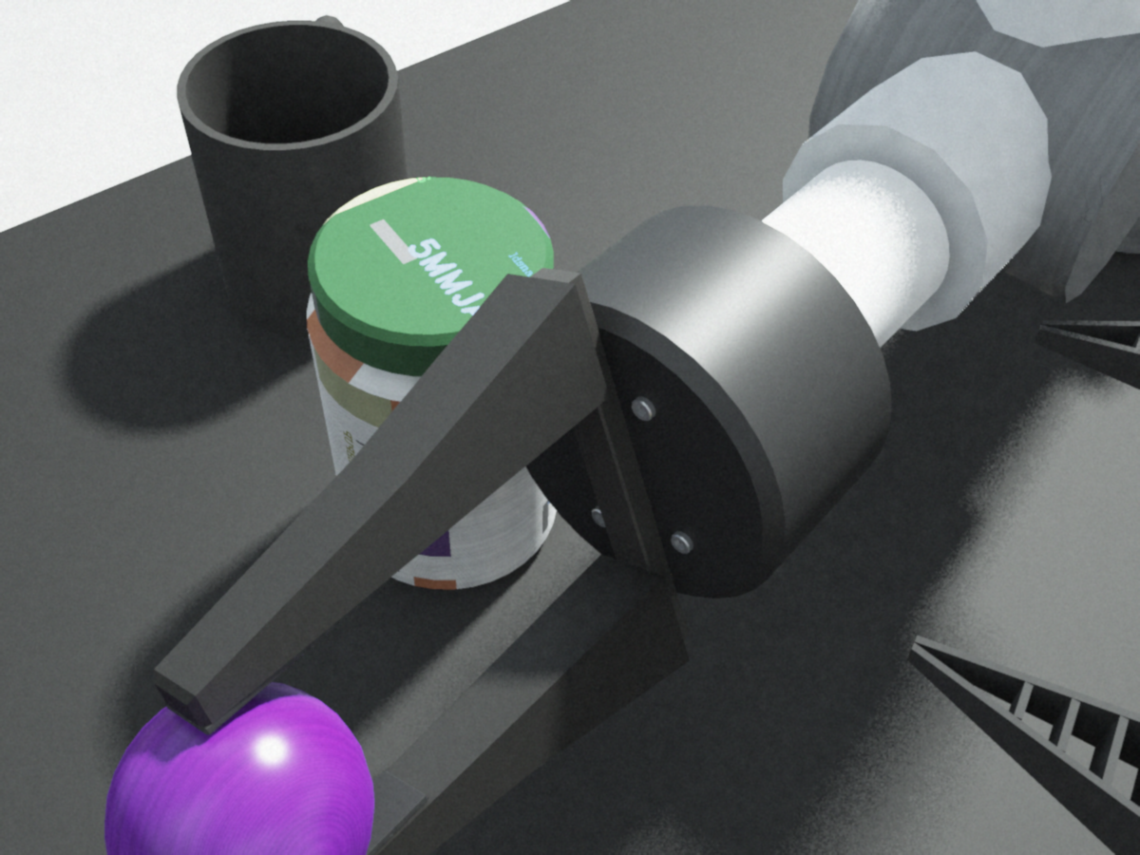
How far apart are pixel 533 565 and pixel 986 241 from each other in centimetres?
16.9

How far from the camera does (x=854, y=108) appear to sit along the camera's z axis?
315 mm

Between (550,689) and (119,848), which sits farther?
(550,689)

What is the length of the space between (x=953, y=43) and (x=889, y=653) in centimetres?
17.4

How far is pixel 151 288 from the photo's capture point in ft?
1.518

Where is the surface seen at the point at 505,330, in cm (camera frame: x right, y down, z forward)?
(-1.2, -1.8, 22.5)

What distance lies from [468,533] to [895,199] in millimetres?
148

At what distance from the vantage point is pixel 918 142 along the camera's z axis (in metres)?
0.293

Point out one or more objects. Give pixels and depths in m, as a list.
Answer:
- mug [287, 180]: 0.393 m

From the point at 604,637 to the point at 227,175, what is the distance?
0.222 m

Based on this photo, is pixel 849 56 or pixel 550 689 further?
pixel 849 56

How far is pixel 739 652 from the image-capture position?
0.372 m

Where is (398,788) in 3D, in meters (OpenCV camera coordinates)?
(-0.032, 0.067, 0.230)

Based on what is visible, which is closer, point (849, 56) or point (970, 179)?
point (970, 179)

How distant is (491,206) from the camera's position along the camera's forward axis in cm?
32.7

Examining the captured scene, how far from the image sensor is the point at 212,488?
1.329ft

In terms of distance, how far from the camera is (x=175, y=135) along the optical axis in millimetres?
1623

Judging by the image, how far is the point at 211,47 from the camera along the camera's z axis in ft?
1.370
